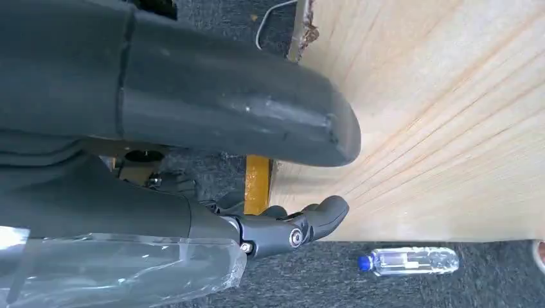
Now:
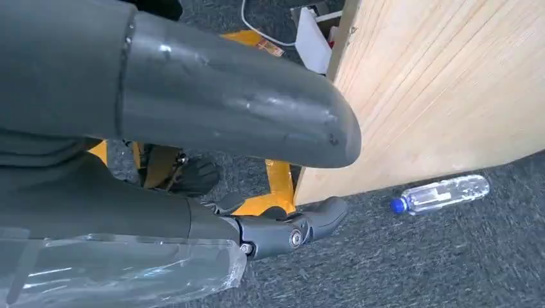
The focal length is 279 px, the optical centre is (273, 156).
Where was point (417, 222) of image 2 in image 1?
[381, 283]
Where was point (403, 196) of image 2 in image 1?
[372, 254]
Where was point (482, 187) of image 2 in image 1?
[452, 262]
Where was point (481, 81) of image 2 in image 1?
[432, 200]
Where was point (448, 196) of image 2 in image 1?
[416, 265]
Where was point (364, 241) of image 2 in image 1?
[323, 291]
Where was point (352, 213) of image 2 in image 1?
[318, 260]
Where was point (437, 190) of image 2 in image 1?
[407, 255]
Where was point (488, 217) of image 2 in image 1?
[452, 294]
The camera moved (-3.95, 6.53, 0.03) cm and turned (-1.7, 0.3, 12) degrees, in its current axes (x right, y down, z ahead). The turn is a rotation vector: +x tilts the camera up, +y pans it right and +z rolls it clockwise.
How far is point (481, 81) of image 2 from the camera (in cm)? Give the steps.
In image 1: (432, 200)
Lens distortion: small
Without the rotation = (432, 200) rotated by (1.7, -0.3, -12) degrees = (434, 158)
Shift in y = 158 - 81 = 77 px
Pixels from centre = 158 - 156 = 2 px
Depth = (focal length * move down - pixels from centre * move ahead) / shift = (279 * 6.53 - 2 * 0.03) / 77 = (1821.87 - 0.06) / 77 = 1821.81 / 77 = 23.7 cm
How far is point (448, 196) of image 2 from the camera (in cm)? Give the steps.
In image 1: (416, 265)
Lens distortion: small
Without the rotation = (416, 265) rotated by (1.7, -0.3, -12) degrees = (431, 224)
Shift in y = 224 - 196 = 28 px
Pixels from centre = 224 - 156 = 68 px
Depth = (focal length * move down - pixels from centre * move ahead) / shift = (279 * 6.53 - 68 * 0.03) / 28 = (1821.87 - 2.04) / 28 = 1819.83 / 28 = 65.0 cm
